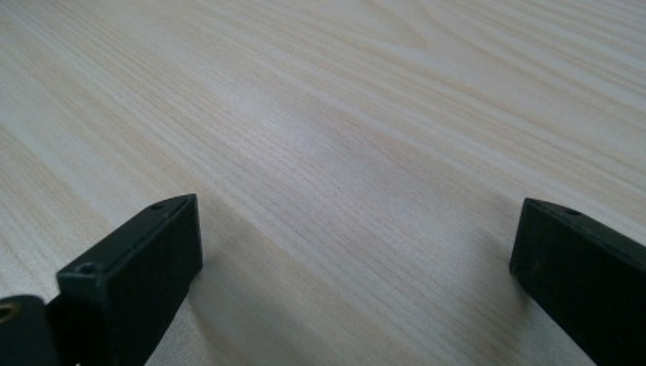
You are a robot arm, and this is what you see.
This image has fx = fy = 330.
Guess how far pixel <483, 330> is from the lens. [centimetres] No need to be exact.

9cm.

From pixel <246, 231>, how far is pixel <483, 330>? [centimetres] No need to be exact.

7cm.

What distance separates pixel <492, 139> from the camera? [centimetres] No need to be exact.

12cm.

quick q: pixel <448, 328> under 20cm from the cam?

Yes.

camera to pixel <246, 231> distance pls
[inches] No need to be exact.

4in.

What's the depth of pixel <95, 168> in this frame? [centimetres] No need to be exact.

11cm.

